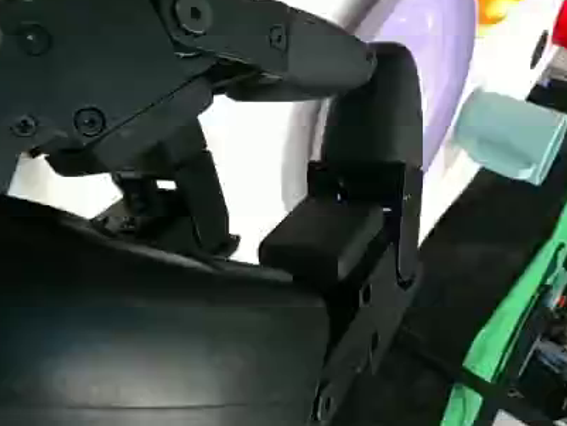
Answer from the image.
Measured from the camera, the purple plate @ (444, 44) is 40.2 cm away.
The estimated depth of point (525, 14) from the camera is 58.9 cm.
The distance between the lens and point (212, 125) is 24.6 cm.
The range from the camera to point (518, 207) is 97.8 cm.
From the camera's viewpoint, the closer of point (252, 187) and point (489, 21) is point (252, 187).
